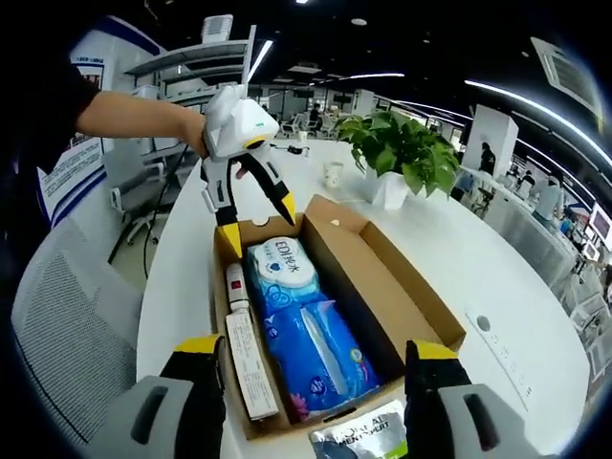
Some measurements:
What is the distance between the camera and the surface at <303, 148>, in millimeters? I'd estimate 1137 mm.
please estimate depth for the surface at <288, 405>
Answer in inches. 6.7 in, roughly.
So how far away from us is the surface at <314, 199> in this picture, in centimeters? Its depth is about 34.2 cm.
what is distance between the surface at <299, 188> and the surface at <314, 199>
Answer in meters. I'd say 0.326 m.
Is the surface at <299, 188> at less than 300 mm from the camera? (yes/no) No
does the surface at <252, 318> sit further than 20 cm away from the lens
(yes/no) Yes
